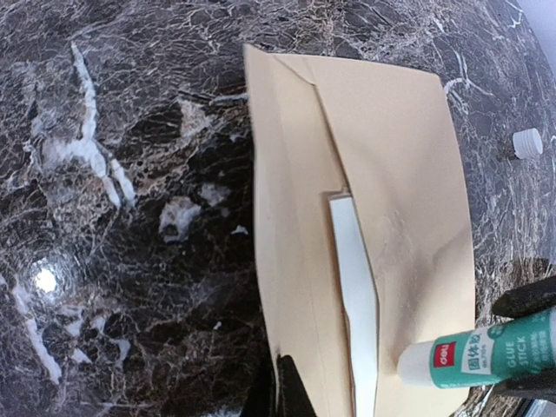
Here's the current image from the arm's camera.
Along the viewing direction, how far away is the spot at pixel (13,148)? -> 3.1in or so.
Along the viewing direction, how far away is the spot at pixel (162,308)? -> 3.7in or so.
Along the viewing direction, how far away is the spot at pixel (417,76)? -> 5.9in or so.
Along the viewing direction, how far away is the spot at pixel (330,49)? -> 5.1in or so.
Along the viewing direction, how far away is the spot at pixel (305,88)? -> 4.7in or so.
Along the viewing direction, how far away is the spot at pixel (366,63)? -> 5.3in or so.
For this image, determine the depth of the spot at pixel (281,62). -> Roughly 4.6in from the viewpoint.
